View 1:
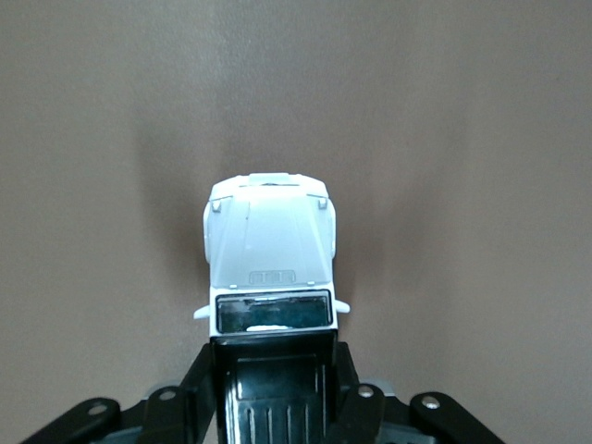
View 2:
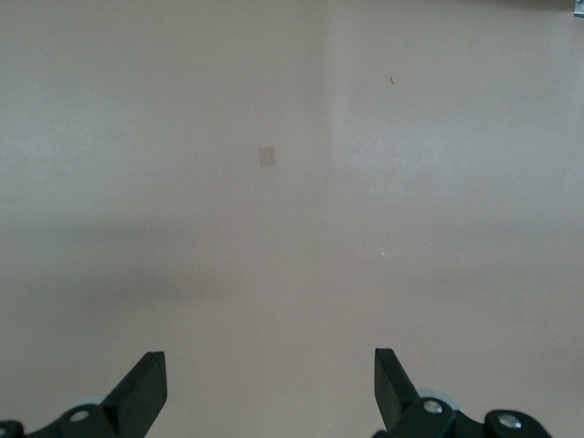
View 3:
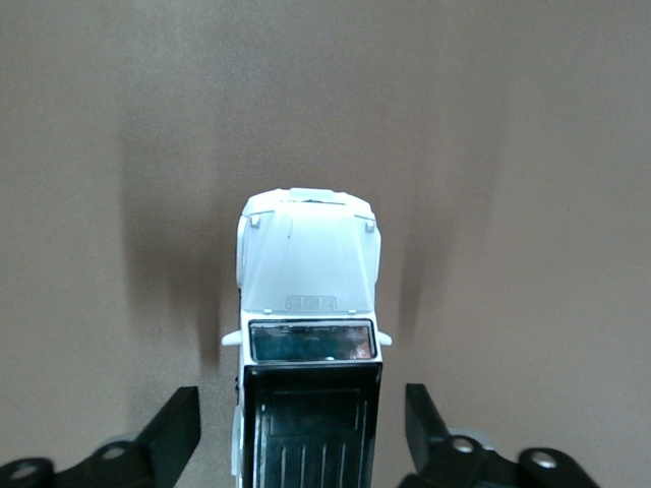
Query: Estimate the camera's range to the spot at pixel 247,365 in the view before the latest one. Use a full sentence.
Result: From the lens, the spot at pixel 247,365 in the view before the latest one is about 0.585 m away.
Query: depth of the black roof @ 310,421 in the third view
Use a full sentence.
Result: The black roof @ 310,421 in the third view appears at a camera distance of 0.114 m.
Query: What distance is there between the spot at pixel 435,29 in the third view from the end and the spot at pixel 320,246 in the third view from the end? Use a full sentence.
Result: The vector from the spot at pixel 435,29 in the third view from the end to the spot at pixel 320,246 in the third view from the end has a length of 0.104 m.
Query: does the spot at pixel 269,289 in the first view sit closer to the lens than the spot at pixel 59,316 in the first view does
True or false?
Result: true
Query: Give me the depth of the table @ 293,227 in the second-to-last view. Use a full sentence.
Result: The table @ 293,227 in the second-to-last view lies at roughly 0.561 m from the camera.
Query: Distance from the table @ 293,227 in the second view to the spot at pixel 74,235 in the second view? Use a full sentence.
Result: Measured point to point, the spot at pixel 74,235 in the second view and the table @ 293,227 in the second view are 0.334 m apart.
